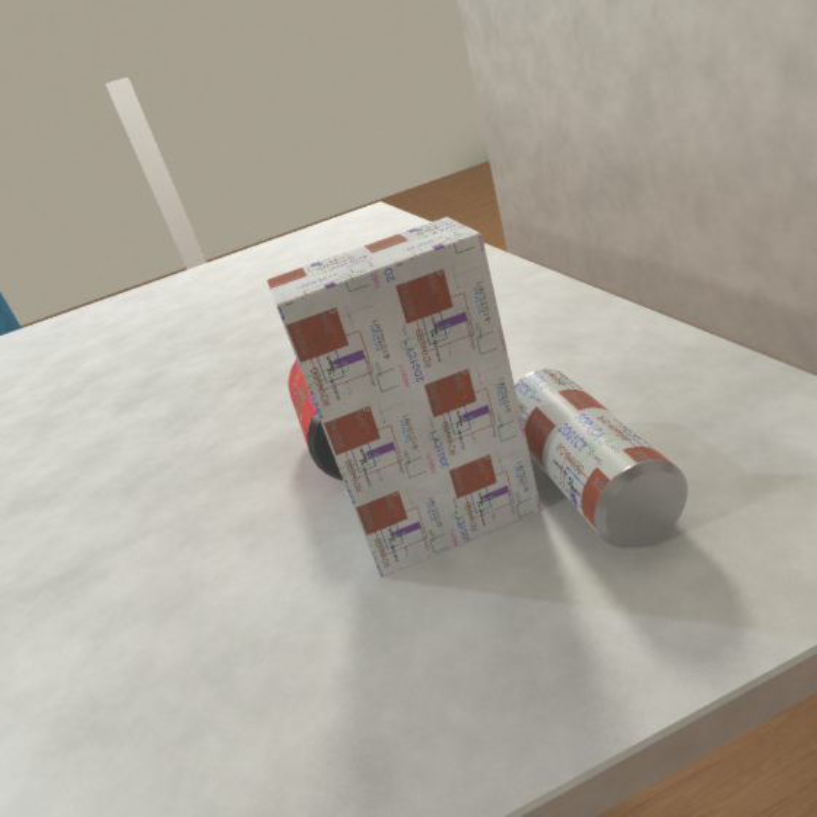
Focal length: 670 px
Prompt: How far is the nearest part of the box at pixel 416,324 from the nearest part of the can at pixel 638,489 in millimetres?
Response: 9 mm.

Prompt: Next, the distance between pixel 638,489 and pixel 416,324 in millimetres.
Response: 138 mm.

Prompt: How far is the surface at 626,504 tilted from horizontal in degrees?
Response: 90 degrees.

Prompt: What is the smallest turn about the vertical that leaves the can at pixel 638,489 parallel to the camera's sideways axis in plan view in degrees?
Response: 75 degrees.

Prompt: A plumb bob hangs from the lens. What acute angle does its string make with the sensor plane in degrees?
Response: 28 degrees.

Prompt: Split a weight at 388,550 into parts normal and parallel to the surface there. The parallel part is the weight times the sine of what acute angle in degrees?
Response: 90 degrees.

